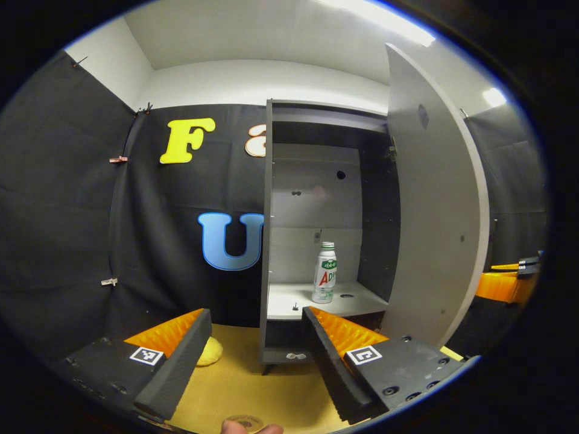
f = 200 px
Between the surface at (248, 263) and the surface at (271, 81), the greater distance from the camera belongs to the surface at (271, 81).
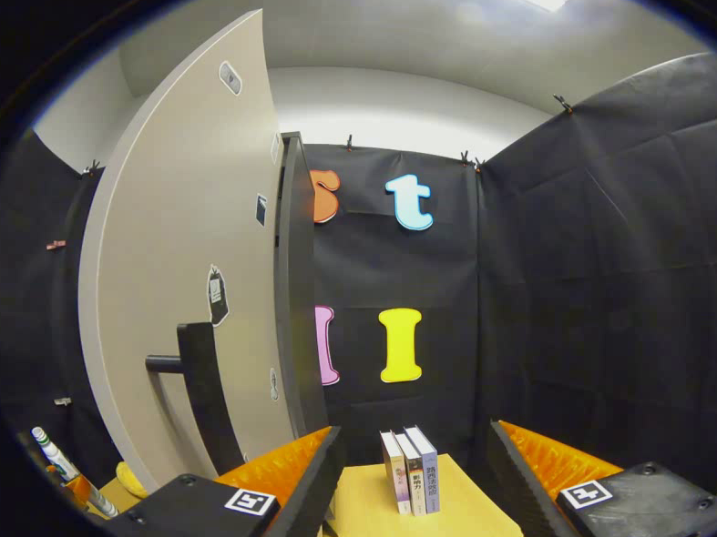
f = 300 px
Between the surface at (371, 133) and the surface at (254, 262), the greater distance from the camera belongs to the surface at (371, 133).
